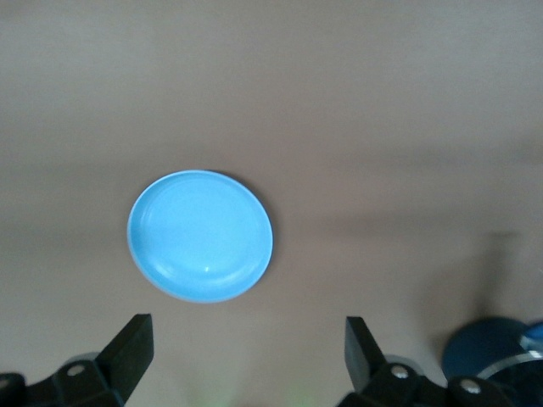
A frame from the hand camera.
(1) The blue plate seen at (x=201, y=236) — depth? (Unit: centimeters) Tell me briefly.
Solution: Depth: 47 cm.
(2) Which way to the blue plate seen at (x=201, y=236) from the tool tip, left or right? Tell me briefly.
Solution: Left, I think.
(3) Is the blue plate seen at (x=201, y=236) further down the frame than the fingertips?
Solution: No.
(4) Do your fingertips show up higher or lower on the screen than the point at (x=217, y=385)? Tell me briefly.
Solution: The fingertips are higher in the picture.
